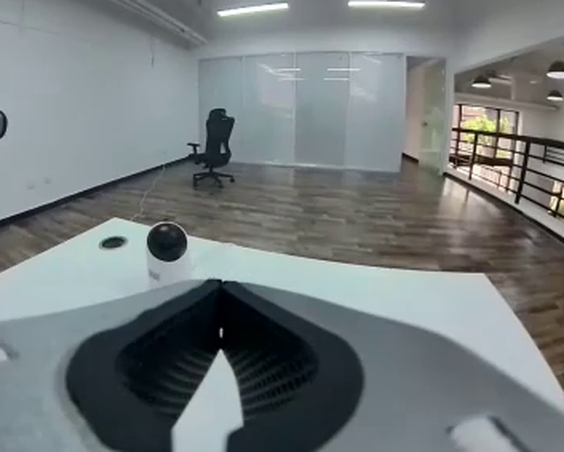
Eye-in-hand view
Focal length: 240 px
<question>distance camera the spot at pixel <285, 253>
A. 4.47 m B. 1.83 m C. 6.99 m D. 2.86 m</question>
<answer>B.</answer>
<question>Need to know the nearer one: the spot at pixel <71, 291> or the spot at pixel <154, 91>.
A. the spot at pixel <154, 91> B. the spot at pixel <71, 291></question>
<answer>B.</answer>
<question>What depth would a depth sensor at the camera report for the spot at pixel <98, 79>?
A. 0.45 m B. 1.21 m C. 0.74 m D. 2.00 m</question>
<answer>D.</answer>
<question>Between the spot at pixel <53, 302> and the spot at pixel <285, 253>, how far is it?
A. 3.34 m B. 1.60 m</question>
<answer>B.</answer>
